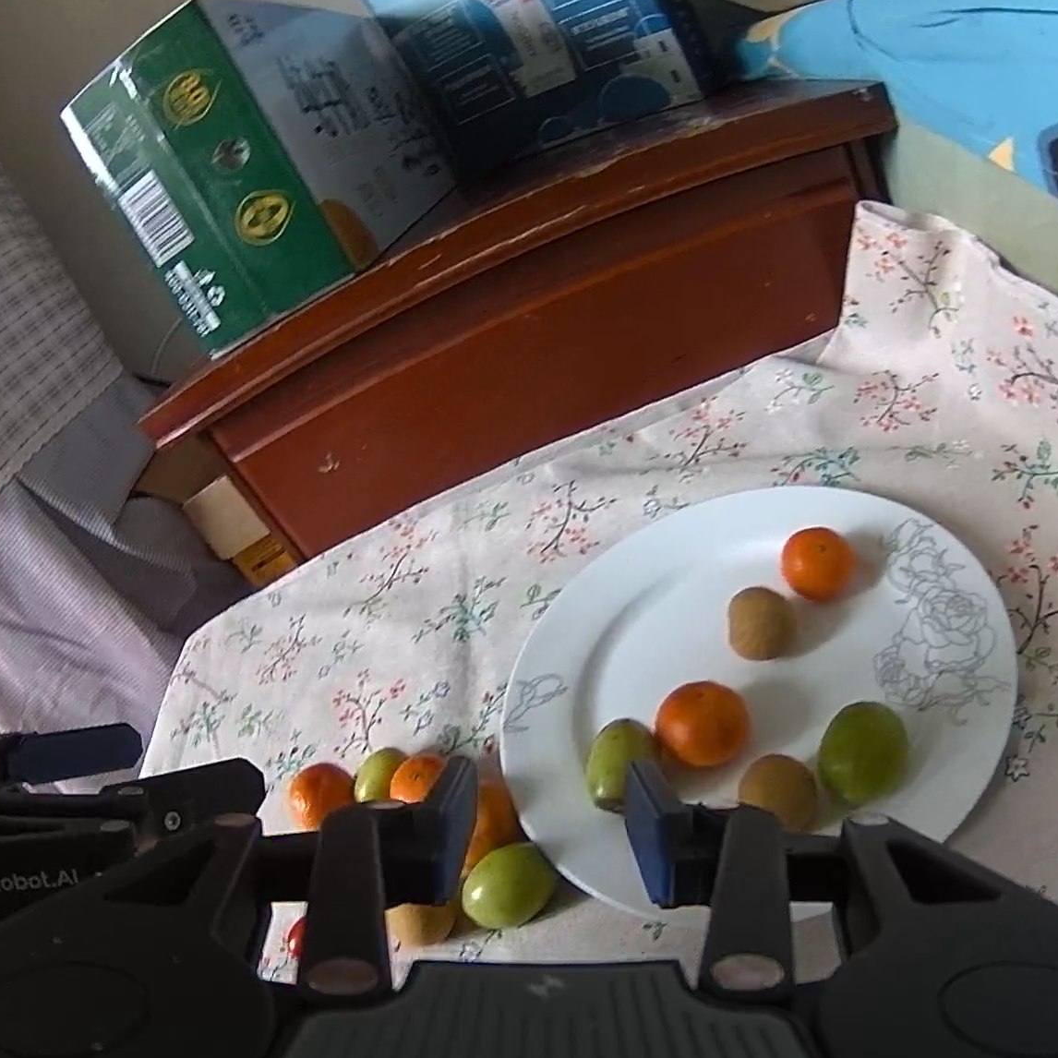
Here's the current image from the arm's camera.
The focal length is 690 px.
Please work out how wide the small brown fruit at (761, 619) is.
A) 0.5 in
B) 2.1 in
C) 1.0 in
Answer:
C
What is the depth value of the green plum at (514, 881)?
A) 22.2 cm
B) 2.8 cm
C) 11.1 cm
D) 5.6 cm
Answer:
A
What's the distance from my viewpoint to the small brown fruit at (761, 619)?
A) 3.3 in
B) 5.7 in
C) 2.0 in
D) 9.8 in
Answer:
D
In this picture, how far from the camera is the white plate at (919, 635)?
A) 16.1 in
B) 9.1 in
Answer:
B
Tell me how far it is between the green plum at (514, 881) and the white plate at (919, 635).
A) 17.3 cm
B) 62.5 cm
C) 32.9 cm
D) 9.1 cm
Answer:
A
